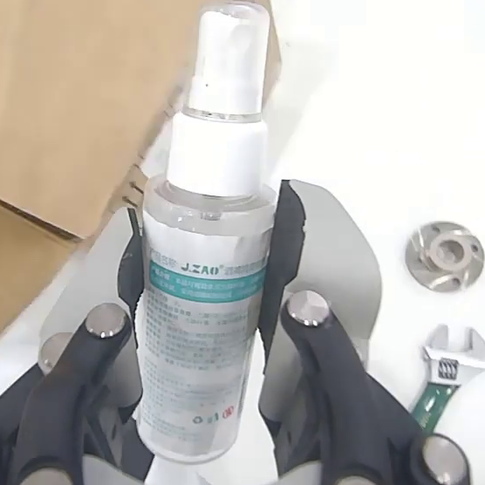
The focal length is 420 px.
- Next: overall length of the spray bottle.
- 5.4 inches
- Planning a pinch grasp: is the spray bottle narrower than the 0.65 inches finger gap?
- no
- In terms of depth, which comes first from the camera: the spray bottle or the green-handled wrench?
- the spray bottle
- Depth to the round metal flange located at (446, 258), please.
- 12.7 inches
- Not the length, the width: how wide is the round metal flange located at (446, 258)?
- 2.2 inches
